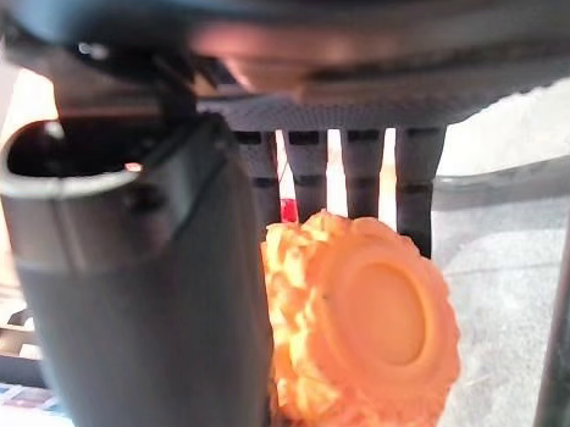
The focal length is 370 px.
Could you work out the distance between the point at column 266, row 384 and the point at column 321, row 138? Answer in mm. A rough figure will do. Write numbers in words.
seventy-one millimetres

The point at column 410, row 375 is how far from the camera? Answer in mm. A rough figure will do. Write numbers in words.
ninety-three millimetres

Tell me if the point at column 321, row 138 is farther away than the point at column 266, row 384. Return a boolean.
true

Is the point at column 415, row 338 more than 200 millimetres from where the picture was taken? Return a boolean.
false

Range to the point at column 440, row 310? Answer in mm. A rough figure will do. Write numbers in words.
one hundred seven millimetres

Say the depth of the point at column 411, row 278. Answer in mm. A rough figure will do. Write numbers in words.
one hundred seven millimetres

